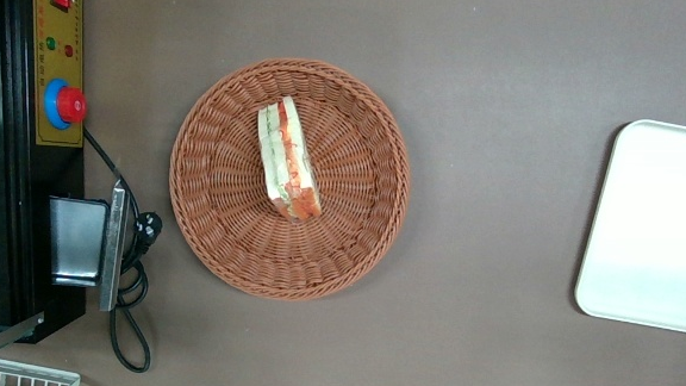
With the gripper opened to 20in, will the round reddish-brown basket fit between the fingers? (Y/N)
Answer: Y.
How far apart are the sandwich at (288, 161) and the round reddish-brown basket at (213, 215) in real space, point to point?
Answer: 6.1in.
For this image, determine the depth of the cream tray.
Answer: 23.7in.
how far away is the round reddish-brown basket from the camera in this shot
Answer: 23.4in.
